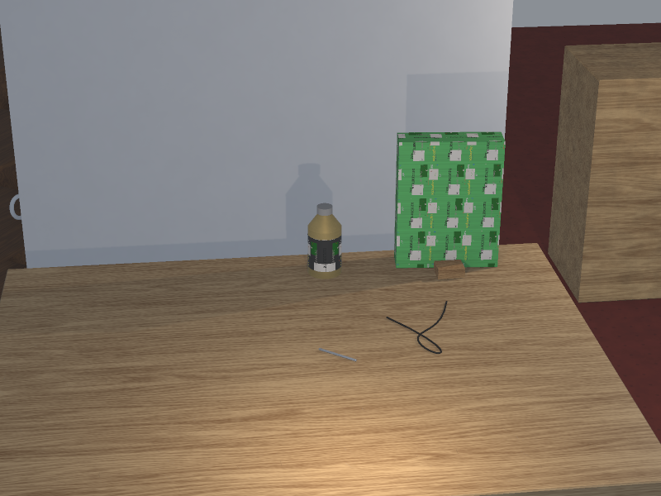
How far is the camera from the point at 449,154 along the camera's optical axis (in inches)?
95.09

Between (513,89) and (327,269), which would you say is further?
(513,89)

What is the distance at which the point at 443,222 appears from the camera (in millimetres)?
2475

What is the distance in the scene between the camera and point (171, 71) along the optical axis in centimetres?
273.5

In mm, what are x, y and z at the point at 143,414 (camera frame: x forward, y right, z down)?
(2044, -294, 262)

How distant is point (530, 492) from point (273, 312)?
2.174 feet

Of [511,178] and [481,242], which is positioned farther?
[511,178]

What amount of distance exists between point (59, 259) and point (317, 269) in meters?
0.716

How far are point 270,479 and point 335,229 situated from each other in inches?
26.49

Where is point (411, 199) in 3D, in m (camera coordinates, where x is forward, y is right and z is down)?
(2.453, 0.152, -0.091)

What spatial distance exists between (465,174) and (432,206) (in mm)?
88

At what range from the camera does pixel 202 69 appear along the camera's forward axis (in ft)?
8.990

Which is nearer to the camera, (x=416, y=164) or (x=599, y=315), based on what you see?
(x=416, y=164)

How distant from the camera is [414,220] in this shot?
247.1cm

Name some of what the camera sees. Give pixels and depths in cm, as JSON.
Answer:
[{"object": "bottle", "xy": [324, 244], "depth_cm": 244.1}]

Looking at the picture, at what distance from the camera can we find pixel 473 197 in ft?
8.053

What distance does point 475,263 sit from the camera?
98.97 inches

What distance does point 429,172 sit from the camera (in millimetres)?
2430
